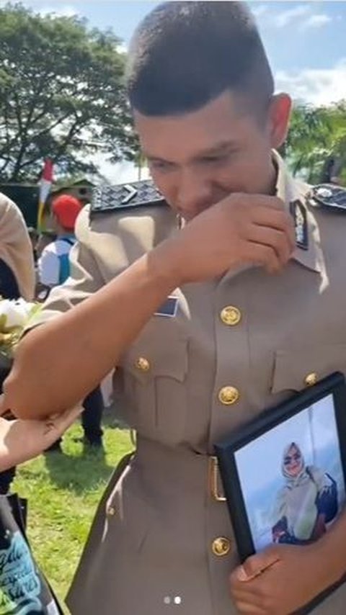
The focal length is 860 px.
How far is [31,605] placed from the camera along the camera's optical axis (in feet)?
4.23

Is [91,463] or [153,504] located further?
[91,463]

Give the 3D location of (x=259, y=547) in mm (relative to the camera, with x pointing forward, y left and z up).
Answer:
(1104, -111, -310)

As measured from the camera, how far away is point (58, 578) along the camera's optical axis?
10.2 ft

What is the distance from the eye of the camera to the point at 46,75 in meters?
32.9

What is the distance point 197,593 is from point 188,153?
1.93 ft

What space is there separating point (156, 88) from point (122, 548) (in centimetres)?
63

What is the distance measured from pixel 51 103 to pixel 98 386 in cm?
3315

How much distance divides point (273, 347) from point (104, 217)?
0.31 metres

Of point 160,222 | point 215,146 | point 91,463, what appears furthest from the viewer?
point 91,463

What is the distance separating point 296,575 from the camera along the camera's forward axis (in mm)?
1089

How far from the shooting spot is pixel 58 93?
33000 mm

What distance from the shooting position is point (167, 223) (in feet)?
3.91

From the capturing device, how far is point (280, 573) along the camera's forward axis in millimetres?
1079

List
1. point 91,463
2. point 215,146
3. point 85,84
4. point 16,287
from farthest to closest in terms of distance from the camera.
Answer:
point 85,84, point 91,463, point 16,287, point 215,146

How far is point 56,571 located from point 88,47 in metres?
33.4

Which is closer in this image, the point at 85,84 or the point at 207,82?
the point at 207,82

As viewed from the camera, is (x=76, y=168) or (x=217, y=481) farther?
(x=76, y=168)

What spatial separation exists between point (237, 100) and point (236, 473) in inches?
18.0

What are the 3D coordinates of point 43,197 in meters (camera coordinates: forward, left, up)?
(10.30, 1.56, 1.32)

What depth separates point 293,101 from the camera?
1123mm

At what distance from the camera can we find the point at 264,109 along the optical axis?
107 centimetres

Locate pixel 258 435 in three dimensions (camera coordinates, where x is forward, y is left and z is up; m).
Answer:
(1.07, -0.11, -0.16)
